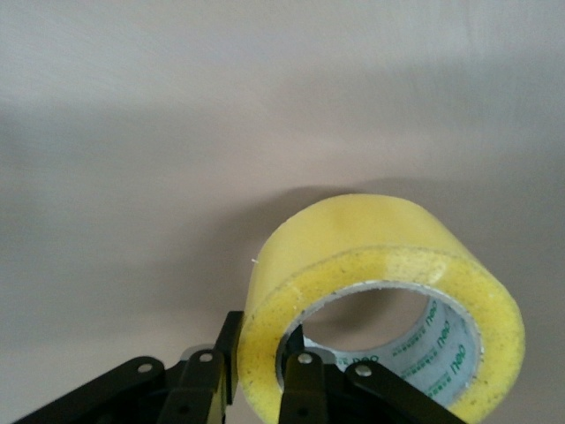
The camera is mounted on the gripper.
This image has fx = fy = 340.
Determine whether the tape at pixel (380, 299) is positioned at a distance of less than 11 inches from the camera.
yes
Distance of the spot at (532, 321) relative to the tape at pixel (380, 299)? No need to be exact. Don't use digits.
four inches
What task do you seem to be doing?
Gripping a roll of tape
What is the distance between the camera and the spot at (459, 222)? No need to be exact. Don't use digits.
eight inches
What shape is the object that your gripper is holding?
It is a ring, like a short hollow cylinder.
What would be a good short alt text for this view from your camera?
Black gripper holding yellow tape roll
